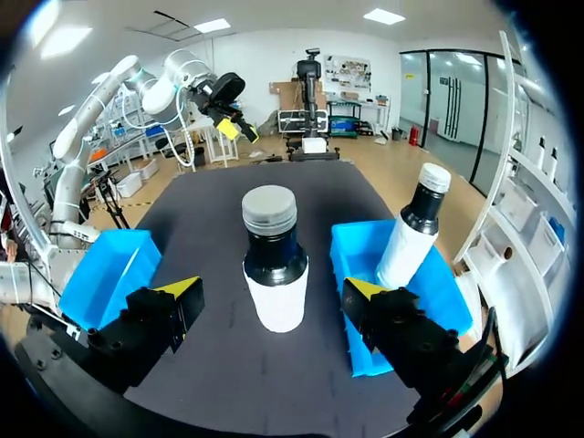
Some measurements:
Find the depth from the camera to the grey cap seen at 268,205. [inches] About 5.3 inches
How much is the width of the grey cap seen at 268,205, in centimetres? About 3.8 centimetres
